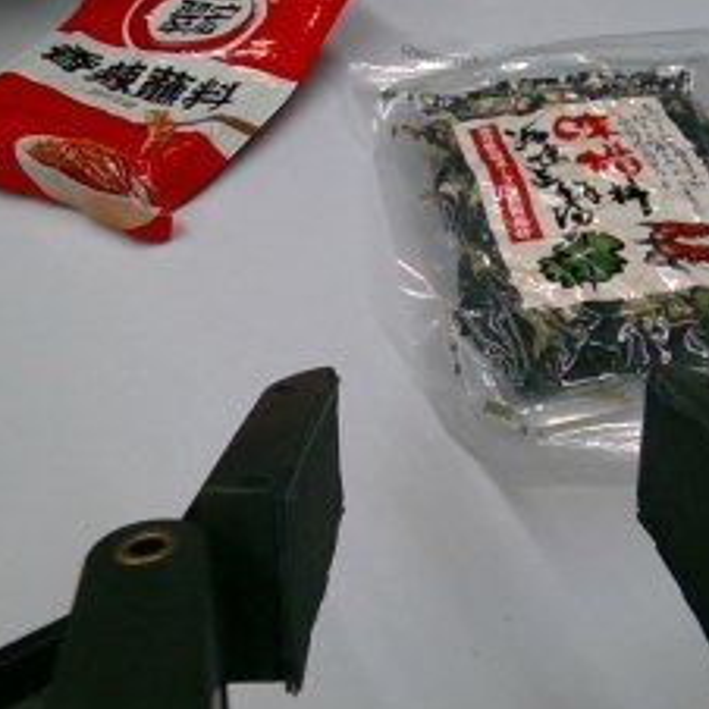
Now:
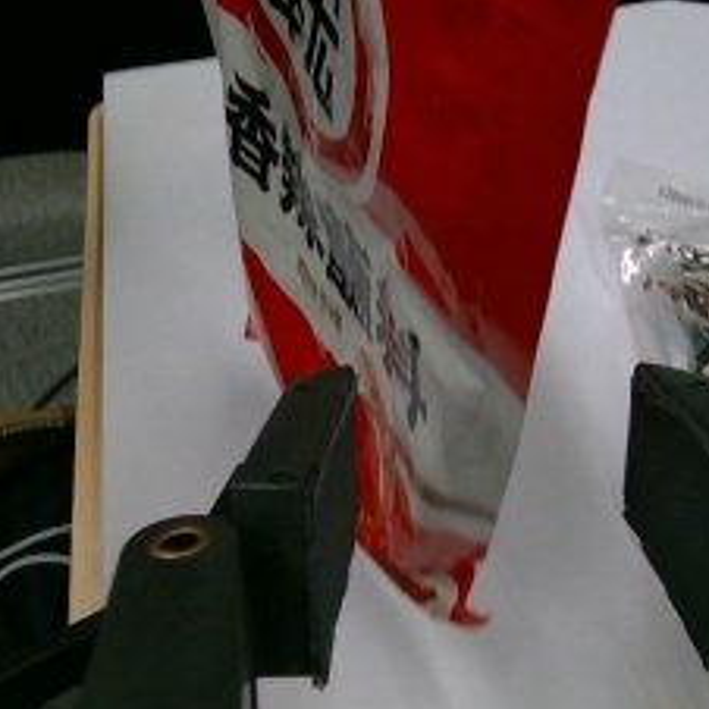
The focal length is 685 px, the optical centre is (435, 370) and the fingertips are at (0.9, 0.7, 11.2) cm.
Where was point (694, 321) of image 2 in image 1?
[434, 153]
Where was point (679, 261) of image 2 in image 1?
[421, 108]
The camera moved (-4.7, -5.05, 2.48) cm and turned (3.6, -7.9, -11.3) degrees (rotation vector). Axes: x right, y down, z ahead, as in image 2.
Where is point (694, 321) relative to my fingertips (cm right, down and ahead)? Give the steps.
In image 1: (434, 153)
Lens distortion: small
Without the rotation = (434, 153) rotated by (-3.6, 7.9, 11.3) degrees = (566, 210)
Disparity in x = 566 - 694 = -128 px
Pixels from centre = 566 - 435 = 131 px
Depth = (focal length * move right - pixels from centre * move ahead) / disparity = (685 * (-4.7) - 131 * 2.48) / (-128) = (-3219.5 - 324.88) / (-128) = -3544.38 / (-128) = 27.7 cm
Right of the camera = (x - centre x) * depth / focal length = (694 - 435) * 27.7 / 685 = 10.5 cm
Down from the camera = (y - centre y) * depth / focal length = (321 - 370) * 27.7 / 685 = -2.0 cm
Offset = (right, down, depth) - fingertips = (10.5, -2.0, 27.7) - (0.9, 0.7, 11.2) = (9.6, -2.7, 16.5) cm
Between the fingers? no
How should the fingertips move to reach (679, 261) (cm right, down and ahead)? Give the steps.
In image 1: (421, 108)
Lens distortion: small
Without the rotation = (421, 108) rotated by (-3.6, 7.9, 11.3) degrees = (562, 165)
Disparity in x = 562 - 679 = -117 px
Pixels from centre = 562 - 435 = 127 px
Depth = (focal length * move right - pixels from centre * move ahead) / disparity = (685 * (-4.7) - 127 * 2.48) / (-117) = (-3219.5 - 314.96) / (-117) = -3534.46 / (-117) = 30.2 cm
Right of the camera = (x - centre x) * depth / focal length = (679 - 435) * 30.2 / 685 = 10.8 cm
Down from the camera = (y - centre y) * depth / focal length = (261 - 370) * 30.2 / 685 = -4.8 cm
Offset = (right, down, depth) - fingertips = (10.8, -4.8, 30.2) - (0.9, 0.7, 11.2) = (9.9, -5.5, 19.0) cm
Between the fingers? no
